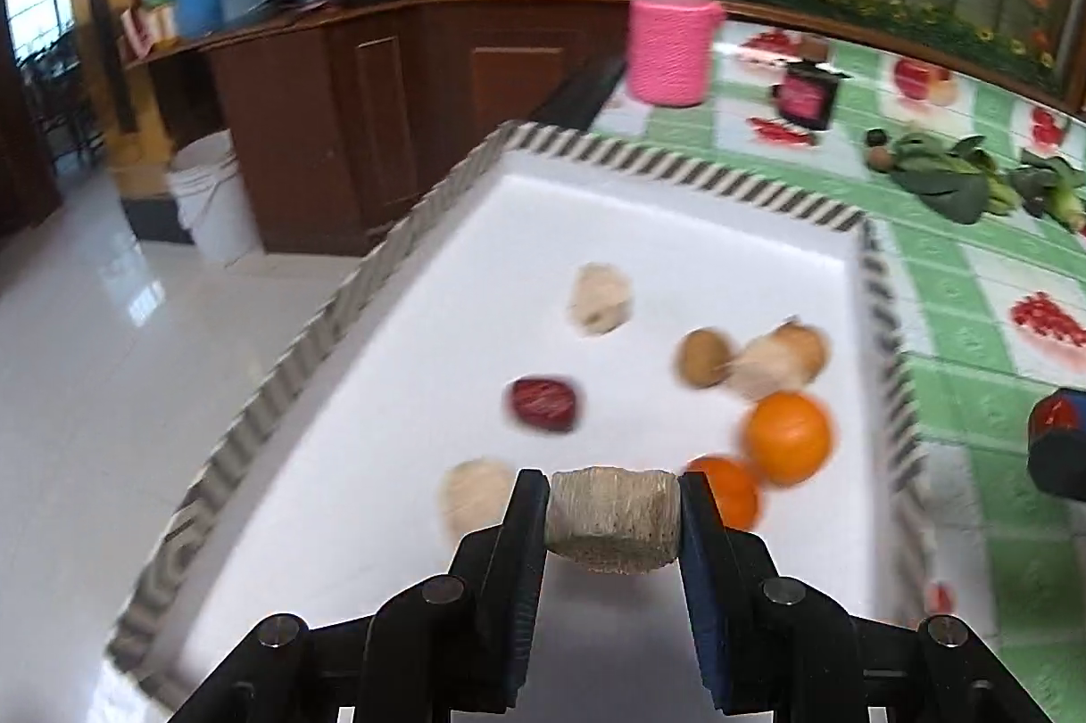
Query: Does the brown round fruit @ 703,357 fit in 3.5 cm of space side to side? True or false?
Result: True.
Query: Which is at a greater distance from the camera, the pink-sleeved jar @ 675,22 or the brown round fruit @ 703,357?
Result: Looking at the pink-sleeved jar @ 675,22 and the brown round fruit @ 703,357, the one further back is the pink-sleeved jar.
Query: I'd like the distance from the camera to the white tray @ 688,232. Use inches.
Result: The estimated depth of the white tray @ 688,232 from the camera is 12.1 in.
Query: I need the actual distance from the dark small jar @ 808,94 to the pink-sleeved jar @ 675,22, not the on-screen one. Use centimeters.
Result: A straight line from the dark small jar @ 808,94 to the pink-sleeved jar @ 675,22 would be 14.2 cm long.
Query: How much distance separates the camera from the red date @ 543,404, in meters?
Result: From the lens, the red date @ 543,404 is about 0.196 m away.
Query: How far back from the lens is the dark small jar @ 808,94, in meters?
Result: The estimated depth of the dark small jar @ 808,94 from the camera is 0.450 m.
